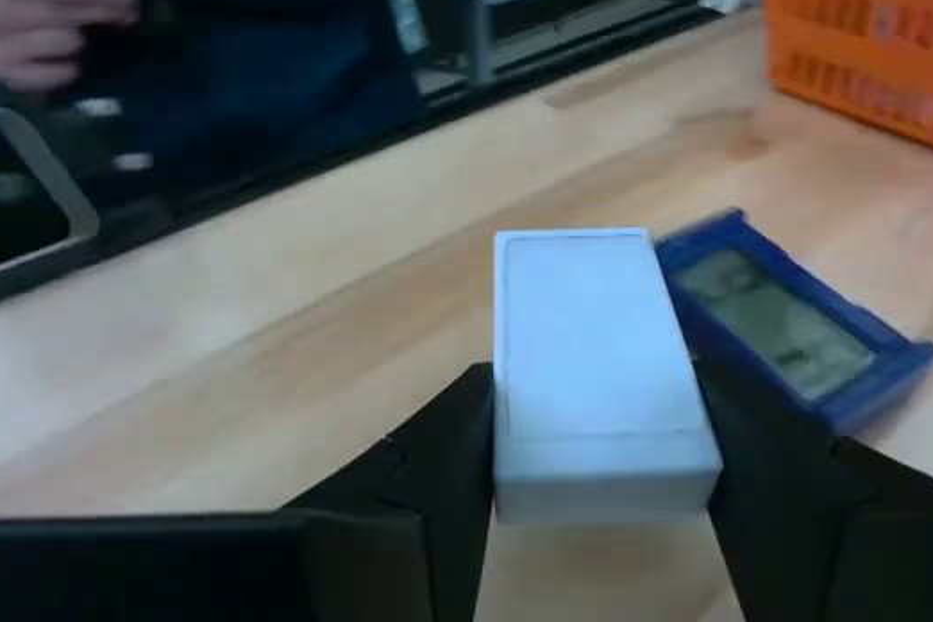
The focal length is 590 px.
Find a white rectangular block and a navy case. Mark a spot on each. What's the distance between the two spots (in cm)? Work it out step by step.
White rectangular block: pixel (608, 454), depth ≈ 8.5 cm
Navy case: pixel (878, 390), depth ≈ 11.4 cm
Gap in the image plane ≈ 5.6 cm
Depth gap = 11.4 - 8.5 = 2.9 cm
Straight-line distance = √(gap in the image plane² + depth gap²) = √(5.6² + 2.9²) = 6.3 cm
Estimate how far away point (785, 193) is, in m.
0.186
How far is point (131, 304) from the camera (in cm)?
17.0
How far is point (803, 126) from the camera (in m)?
0.215
